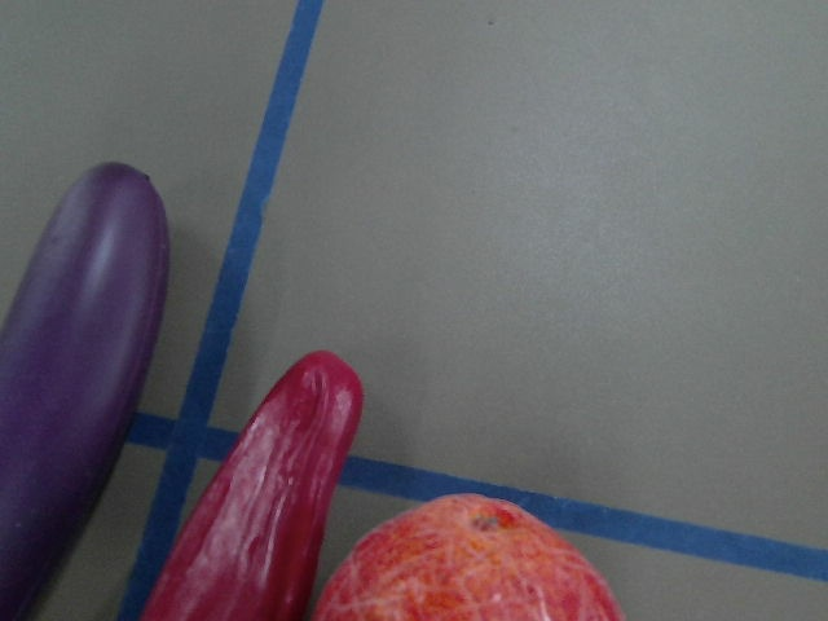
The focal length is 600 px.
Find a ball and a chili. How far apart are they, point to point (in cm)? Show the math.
Ball: pixel (472, 562), depth ≈ 13.0 cm
Chili: pixel (259, 505), depth ≈ 16.4 cm
Gap across the image ≈ 5.5 cm
Depth gap = 16.4 - 13.0 = 3.4 cm
Distance = sqrt(gap across the image^2 + depth gap^2) = sqrt(5.5^2 + 3.4^2) = 6.5 cm
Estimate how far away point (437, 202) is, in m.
0.222
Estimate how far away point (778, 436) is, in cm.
20.8
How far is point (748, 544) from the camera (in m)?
0.197
